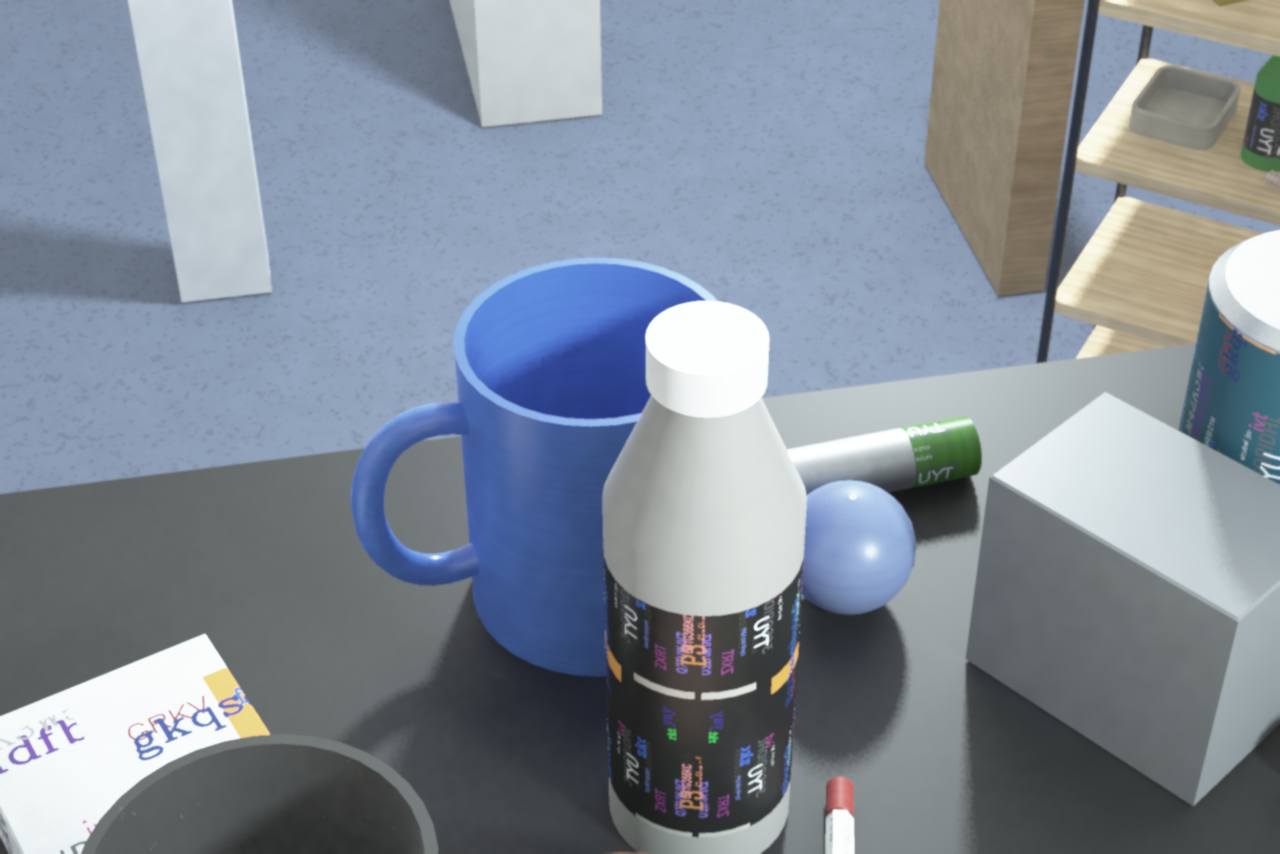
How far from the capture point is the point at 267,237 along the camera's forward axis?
97.72 inches

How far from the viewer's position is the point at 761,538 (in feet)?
1.728

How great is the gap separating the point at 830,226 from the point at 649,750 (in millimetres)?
1959

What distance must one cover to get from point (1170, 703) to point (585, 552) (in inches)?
6.91

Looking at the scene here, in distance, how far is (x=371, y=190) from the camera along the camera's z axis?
2.559 metres

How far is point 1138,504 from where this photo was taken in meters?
0.605

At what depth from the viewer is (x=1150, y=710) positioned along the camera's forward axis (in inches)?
24.05

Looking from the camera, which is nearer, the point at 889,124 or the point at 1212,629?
the point at 1212,629

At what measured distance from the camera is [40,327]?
2.346 meters

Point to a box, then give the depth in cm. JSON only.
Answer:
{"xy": [1135, 593], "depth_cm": 59.3}

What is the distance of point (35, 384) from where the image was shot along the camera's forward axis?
226.6cm

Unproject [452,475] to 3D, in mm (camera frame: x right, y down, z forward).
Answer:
(-66, 17, 735)

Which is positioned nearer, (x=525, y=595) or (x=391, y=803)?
(x=391, y=803)

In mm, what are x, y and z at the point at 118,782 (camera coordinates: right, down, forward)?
(-147, 100, 590)

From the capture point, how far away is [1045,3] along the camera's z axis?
2.145 meters

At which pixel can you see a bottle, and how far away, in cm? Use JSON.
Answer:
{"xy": [702, 595], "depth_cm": 53.1}

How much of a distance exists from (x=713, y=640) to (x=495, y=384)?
15.7 centimetres

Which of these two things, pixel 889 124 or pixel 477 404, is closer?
pixel 477 404

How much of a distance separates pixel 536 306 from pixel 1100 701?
0.693ft
